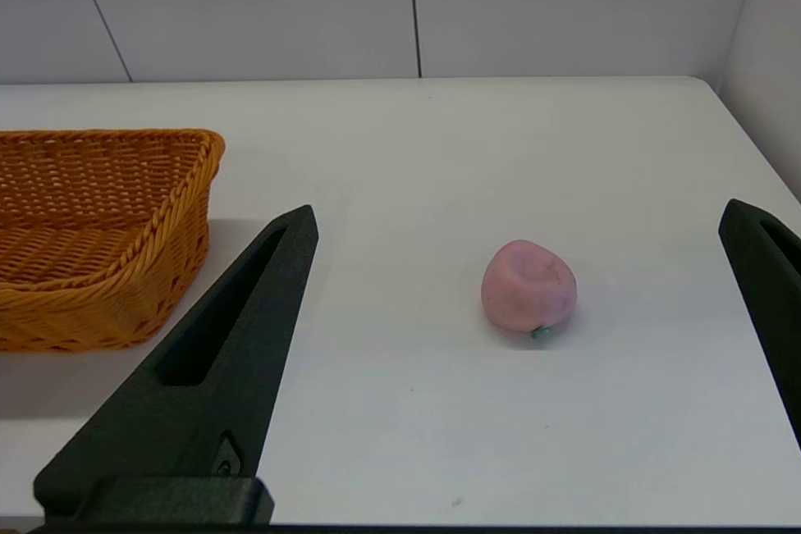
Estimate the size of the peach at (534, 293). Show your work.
Physical size ≈ 5.8 cm
Endpoints: (487, 270), (571, 312)
Size in pixels = sqrt((571 - 487)^2 + (312 - 270)^2) = 94 px
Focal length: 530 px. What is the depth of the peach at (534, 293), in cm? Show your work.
Depth = focal length * physical size / size in pixels = 530 * 5.8 / 94 = 32.7 cm
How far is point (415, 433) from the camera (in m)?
0.292
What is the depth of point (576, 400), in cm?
30.5
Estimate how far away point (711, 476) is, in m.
0.267
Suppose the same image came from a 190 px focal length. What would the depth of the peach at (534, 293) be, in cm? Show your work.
Depth = focal length * physical size / size in pixels = 190 * 5.8 / 94 = 11.7 cm
